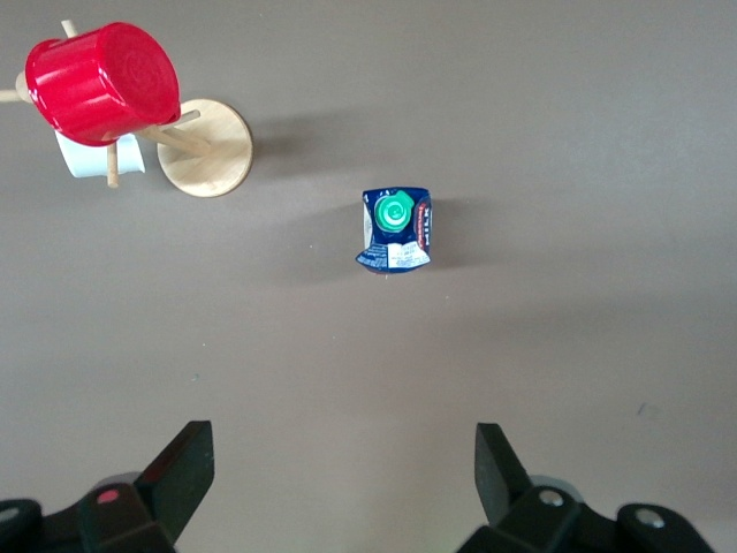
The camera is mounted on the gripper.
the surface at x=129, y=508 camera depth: 10 cm
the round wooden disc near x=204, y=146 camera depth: 56 cm
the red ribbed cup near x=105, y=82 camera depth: 28 cm
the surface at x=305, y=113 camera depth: 57 cm
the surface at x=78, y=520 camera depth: 10 cm
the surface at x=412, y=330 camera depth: 60 cm
